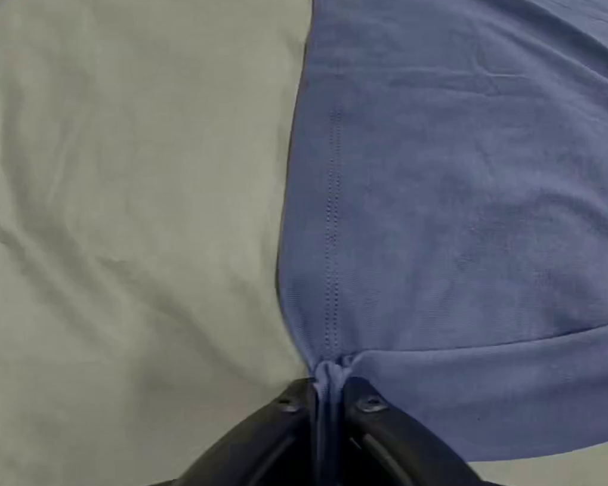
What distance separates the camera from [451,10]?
162 millimetres

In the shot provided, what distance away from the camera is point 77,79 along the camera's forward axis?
6.99 inches

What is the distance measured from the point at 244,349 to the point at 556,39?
261mm

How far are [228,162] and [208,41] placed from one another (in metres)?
0.090

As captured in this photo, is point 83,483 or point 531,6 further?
point 531,6

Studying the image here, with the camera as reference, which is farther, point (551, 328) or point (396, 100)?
point (396, 100)

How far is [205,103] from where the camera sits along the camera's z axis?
0.155m

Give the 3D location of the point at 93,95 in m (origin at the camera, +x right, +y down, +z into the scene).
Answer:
(-0.128, -0.087, 0.168)

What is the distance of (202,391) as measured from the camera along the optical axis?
0.128 metres

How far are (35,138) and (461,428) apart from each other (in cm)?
27.5

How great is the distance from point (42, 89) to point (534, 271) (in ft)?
1.042

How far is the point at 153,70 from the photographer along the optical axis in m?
0.169

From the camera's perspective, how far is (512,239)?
128 millimetres

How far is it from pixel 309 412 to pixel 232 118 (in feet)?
0.421

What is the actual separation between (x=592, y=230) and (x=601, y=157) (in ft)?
0.151

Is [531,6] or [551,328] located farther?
[531,6]

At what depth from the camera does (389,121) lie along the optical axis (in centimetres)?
14.6

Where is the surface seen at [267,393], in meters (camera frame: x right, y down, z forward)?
(-0.015, 0.060, 0.126)

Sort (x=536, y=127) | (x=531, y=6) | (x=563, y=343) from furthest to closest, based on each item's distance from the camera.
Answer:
(x=531, y=6), (x=536, y=127), (x=563, y=343)

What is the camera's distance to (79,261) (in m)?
0.135

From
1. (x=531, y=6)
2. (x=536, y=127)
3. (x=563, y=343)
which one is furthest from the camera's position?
(x=531, y=6)

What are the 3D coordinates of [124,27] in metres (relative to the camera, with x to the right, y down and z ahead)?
(-0.133, -0.155, 0.193)

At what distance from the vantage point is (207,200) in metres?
0.140
